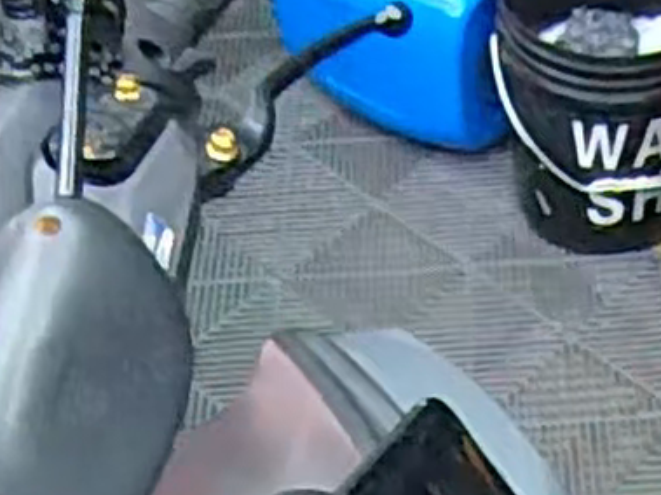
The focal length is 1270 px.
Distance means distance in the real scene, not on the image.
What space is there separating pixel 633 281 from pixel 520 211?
210 millimetres

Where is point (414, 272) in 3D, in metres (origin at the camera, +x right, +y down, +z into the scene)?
(0.122, 0.037, 1.845)

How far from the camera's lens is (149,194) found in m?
0.53

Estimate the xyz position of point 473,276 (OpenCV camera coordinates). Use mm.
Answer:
(205, 41, 1814)

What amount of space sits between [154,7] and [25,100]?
104 millimetres

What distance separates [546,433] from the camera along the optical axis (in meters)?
1.62

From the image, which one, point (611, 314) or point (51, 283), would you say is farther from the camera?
point (611, 314)

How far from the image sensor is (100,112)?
1.731 ft

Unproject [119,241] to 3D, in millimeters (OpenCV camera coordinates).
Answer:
(-77, -2, 481)

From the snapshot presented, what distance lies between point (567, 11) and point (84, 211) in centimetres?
138.6

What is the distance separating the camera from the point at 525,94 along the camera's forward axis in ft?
5.45

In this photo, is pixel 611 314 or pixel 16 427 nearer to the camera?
pixel 16 427

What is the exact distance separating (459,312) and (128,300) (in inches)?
52.16

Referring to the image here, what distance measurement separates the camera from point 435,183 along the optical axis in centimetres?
195.6

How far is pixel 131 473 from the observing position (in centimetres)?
46.4

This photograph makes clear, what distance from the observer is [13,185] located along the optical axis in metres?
0.52

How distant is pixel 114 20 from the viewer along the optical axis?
1.850 feet

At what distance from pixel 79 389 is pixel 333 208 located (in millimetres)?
1507

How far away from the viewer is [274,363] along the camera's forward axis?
1.864 ft

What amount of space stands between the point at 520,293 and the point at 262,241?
396 mm
